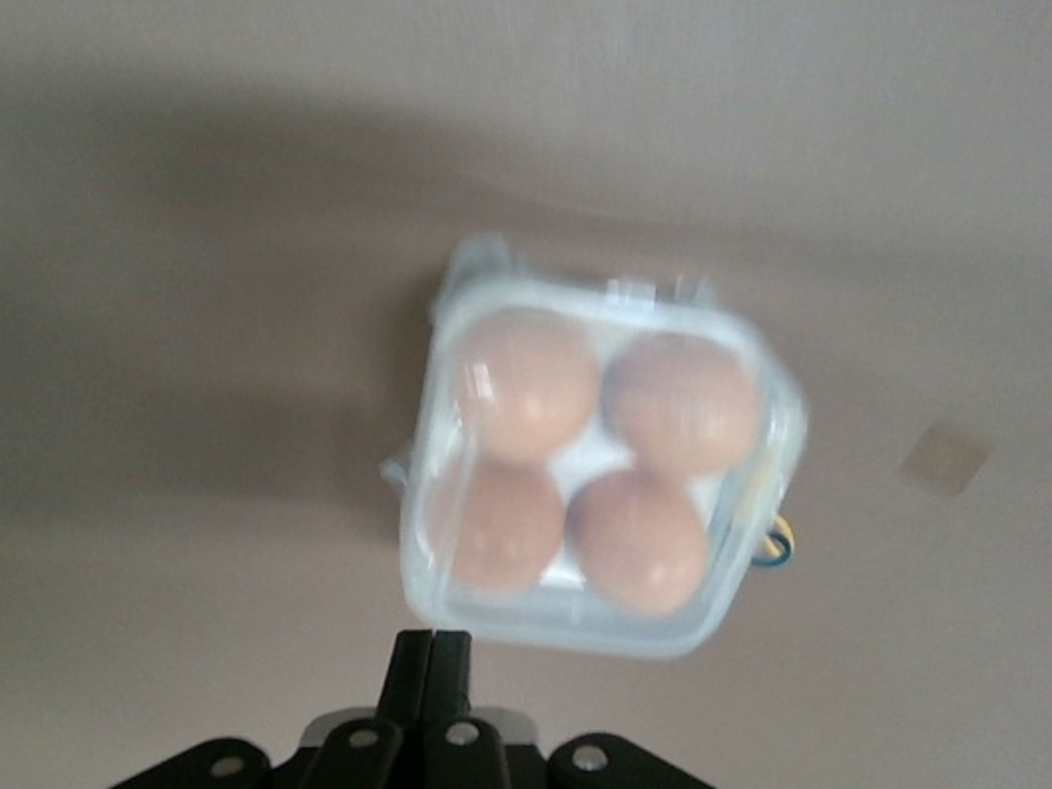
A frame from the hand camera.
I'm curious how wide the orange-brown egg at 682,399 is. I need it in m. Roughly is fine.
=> Best guess: 0.04 m.
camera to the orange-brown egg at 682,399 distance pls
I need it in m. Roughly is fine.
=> About 0.21 m from the camera.
